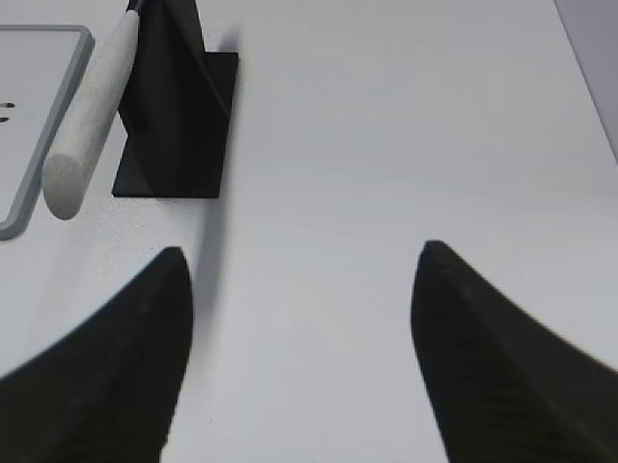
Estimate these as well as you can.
[request] What's the remaining forward stroke to the handle at pixel [90, 116]?
[reply] 5.9 inches
[request] The handle at pixel [90, 116] is on the left or the right of the end effector?
[reply] left
